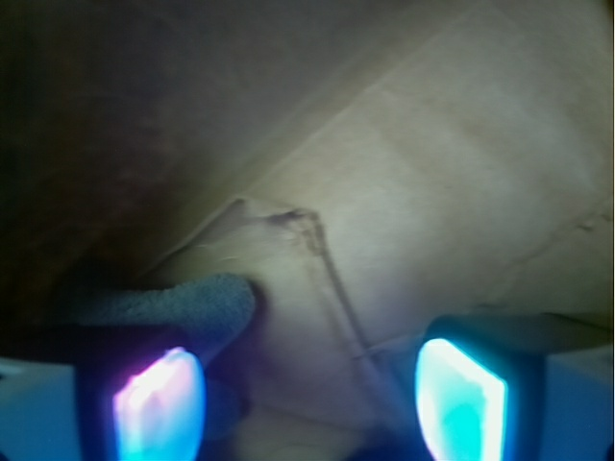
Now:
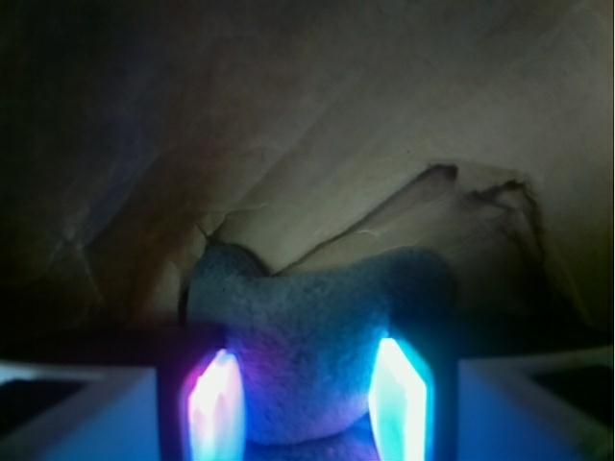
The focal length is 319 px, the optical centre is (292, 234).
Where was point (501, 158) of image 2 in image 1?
[300, 198]
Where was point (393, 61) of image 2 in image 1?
[228, 126]
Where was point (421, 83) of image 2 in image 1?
[248, 141]
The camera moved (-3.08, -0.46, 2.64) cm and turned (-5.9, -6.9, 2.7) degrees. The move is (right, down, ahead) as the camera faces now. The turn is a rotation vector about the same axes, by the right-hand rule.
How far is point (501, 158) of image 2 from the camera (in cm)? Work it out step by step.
In image 1: (300, 198)
Lens distortion: too large to triangulate
Depth by eye ≈ 6.3 cm
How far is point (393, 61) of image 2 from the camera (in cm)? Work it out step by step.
In image 1: (228, 126)
Lens distortion: small
With the camera's turn undone = (228, 126) rotated by (5.9, 6.9, -2.7) degrees = (260, 93)
Parallax in x = 260 − 393 = -133 px
Pixels from centre = 260 − 292 = -32 px
Depth = (focal length × move right − pixels from centre × move ahead) ÷ parallax = (319 × (-3.08) − (-32) × 2.64) ÷ (-133) = (-982.52 − (-84.48)) ÷ (-133) = -898.04 ÷ (-133) = 6.8 cm
